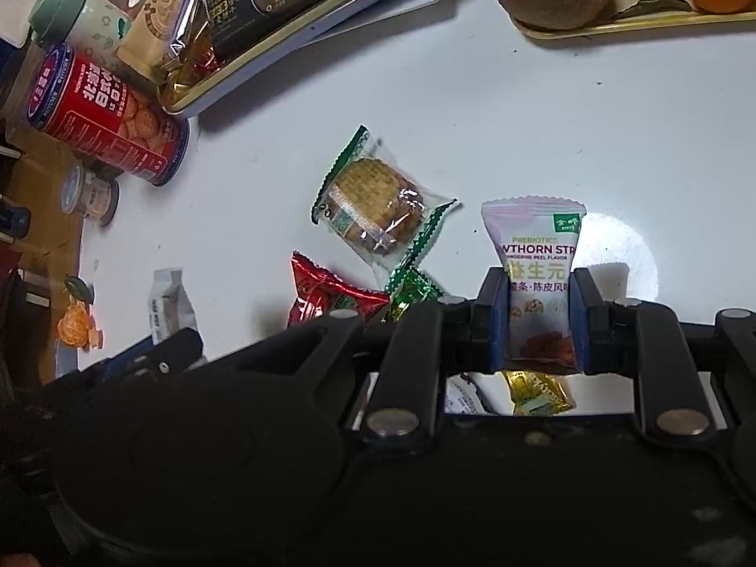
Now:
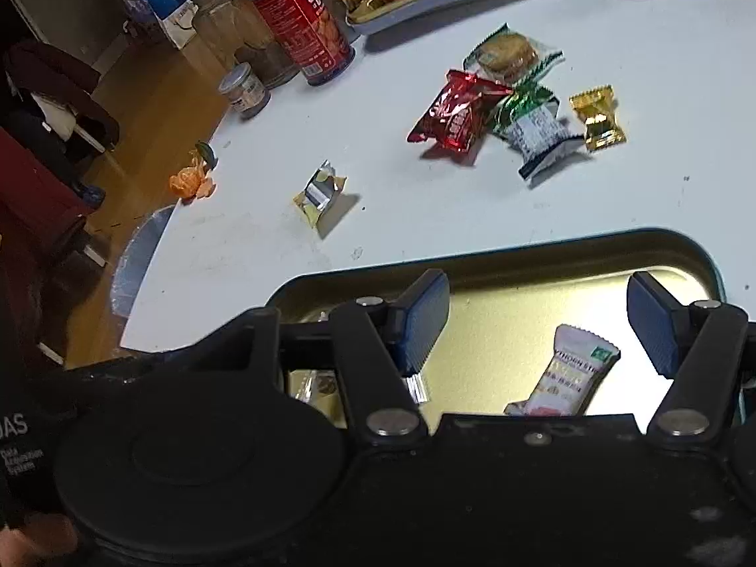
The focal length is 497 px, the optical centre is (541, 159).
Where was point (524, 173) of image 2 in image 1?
hidden
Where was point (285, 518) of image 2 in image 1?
on the gripper
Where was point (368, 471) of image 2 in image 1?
on the gripper
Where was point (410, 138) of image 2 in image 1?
hidden
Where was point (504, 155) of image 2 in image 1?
hidden
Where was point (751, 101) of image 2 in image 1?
out of view
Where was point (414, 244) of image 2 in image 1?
hidden
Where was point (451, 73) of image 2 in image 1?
[296, 269]
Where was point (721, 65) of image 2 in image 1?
[724, 246]
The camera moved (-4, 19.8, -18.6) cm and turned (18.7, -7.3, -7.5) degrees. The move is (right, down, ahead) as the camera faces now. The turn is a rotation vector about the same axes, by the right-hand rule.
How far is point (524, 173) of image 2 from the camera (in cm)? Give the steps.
Match in image 1: hidden, so can't triangulate
Depth by eye ≈ 34.5 cm
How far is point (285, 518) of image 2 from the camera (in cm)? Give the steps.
Match in image 1: it moves with the camera, so can't triangulate
Depth by eye ≈ 3.6 cm
